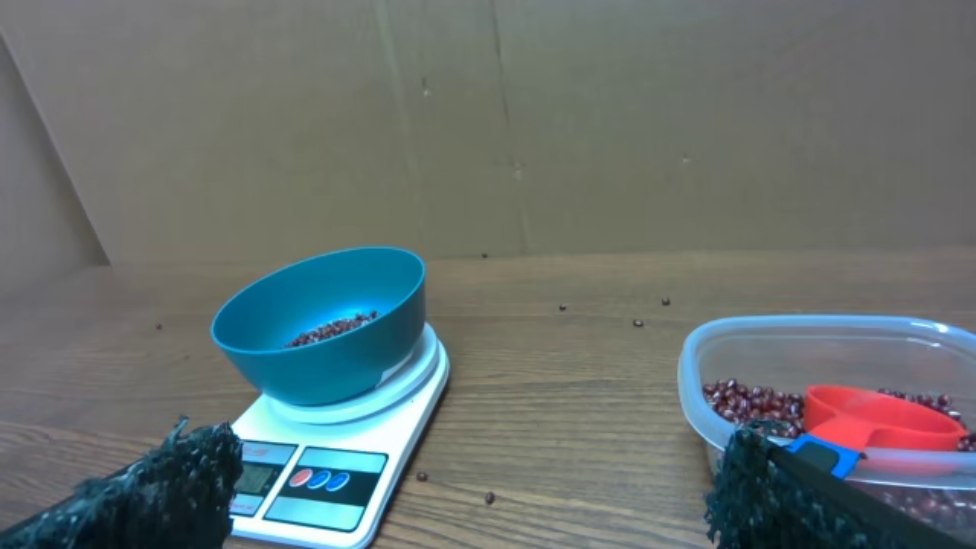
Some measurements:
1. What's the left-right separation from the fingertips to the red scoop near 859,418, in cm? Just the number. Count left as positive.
-17.9
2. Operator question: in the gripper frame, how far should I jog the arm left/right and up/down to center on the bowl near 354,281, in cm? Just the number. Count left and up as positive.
+12.5, -13.2
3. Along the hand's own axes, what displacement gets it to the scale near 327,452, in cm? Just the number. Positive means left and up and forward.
+11.1, -18.6, +18.9
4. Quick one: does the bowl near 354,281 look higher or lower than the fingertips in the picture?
higher
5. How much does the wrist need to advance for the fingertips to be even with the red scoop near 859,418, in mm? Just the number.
114
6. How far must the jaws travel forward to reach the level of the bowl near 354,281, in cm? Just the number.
35.1
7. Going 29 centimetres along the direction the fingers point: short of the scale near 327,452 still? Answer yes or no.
no
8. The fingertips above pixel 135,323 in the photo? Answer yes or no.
no
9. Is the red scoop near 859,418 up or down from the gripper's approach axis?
down
